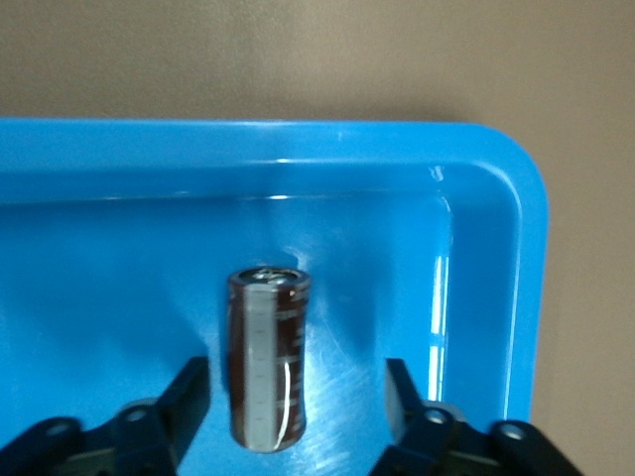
<question>sideways and vertical correction to aim the gripper at the shallow bright-blue rectangular plastic tray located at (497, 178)?
a) 74mm to the right, then 87mm up
b) 74mm to the left, then 87mm down
c) 74mm to the right, then 87mm down
d) 74mm to the left, then 87mm up</question>
<answer>a) 74mm to the right, then 87mm up</answer>
<question>Before approaching the capacitor, how far must I move horizontally and vertically to be lined up?
a) 7mm to the left, then 26mm down
b) 7mm to the left, then 26mm up</question>
<answer>b) 7mm to the left, then 26mm up</answer>
